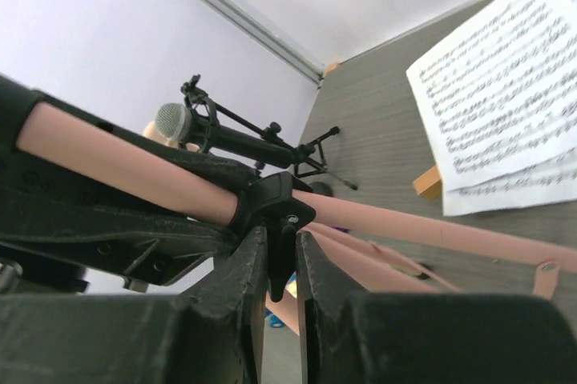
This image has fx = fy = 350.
How far apart are the jaw tips and the black clamp knob at (283, 210)? Use centimetres.

approximately 1.2 cm

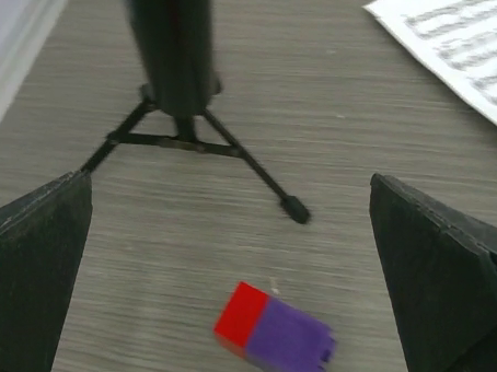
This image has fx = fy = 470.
How far apart are the jaw tips and the small tripod at (169, 7)? Use centimetres.

approximately 7.2 cm

